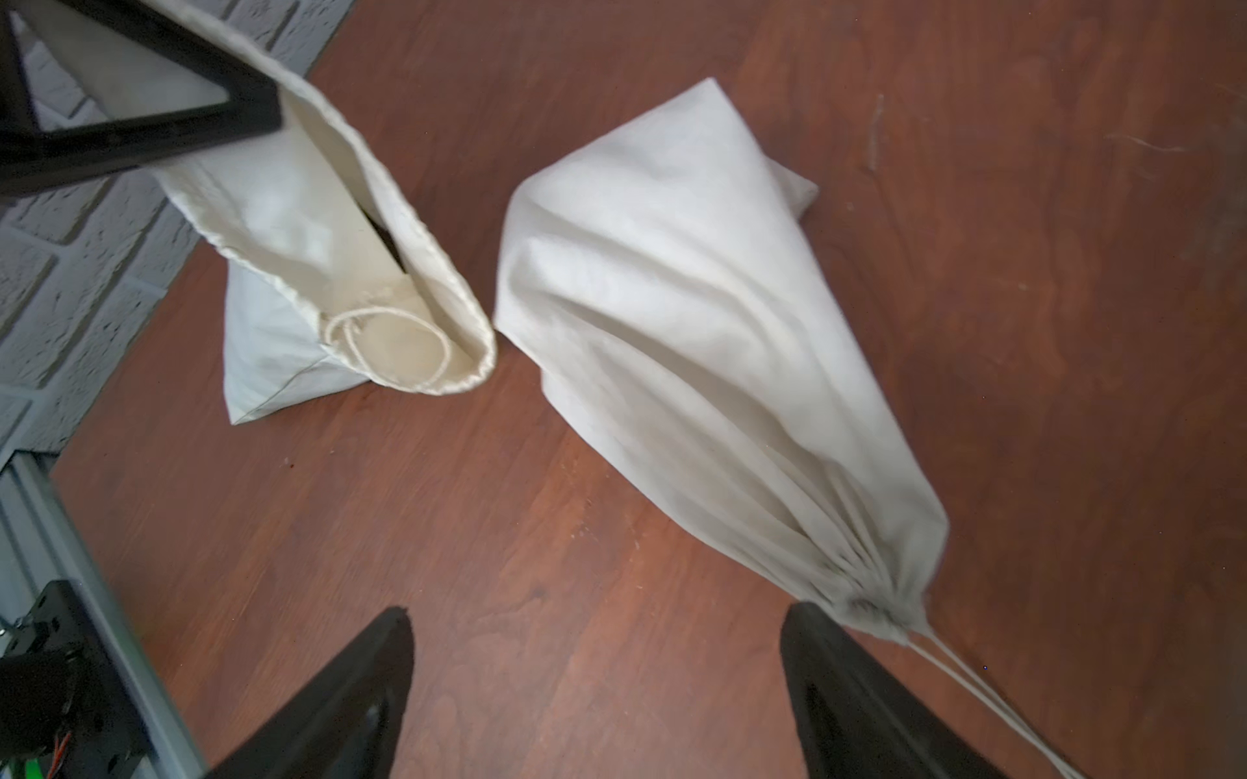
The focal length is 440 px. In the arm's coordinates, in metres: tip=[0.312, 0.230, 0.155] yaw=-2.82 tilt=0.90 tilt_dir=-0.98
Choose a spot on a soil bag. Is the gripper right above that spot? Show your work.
Soil bag: at (675, 302)
Where the gripper would land: (695, 600)
Error right in the image: about 0.011 m, ignoring height (the point only appears left of the landing spot because of the viewpoint)
Error up in the image: about 0.110 m
Image right, in the arm's axes = (cos(yaw), sin(yaw)) = (cos(-2.82), sin(-2.82)) = (-0.949, -0.316)
Image up, in the arm's axes = (-sin(yaw), cos(yaw)) = (0.316, -0.949)
Move = error right * image right + error up * image up = 0.011 * (-0.949, -0.316) + 0.110 * (0.316, -0.949) = (0.024, -0.108) m
Goal = tip + move = (0.312, 0.230) + (0.024, -0.108) = (0.336, 0.122) m
Length of the move = sqrt(0.024^2 + (-0.108)^2) = 0.111 m
Lined up (within 0.02 m)? 0.111 >= 0.02, so no
